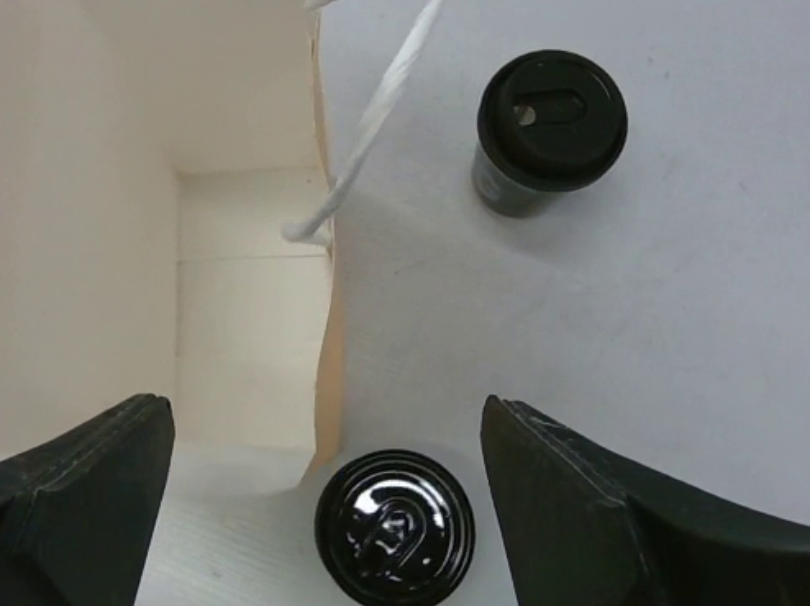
> If this photo were printed as a transparency, would the paper bag located at (x=128, y=144) appear on the right or left when viewed face-up?
[1] left
[2] right
[1] left
> As a diptych made by cutting this image in two, which panel omits the part of the paper bag located at (x=128, y=144), right or left?
[1] right
[2] left
[1] right
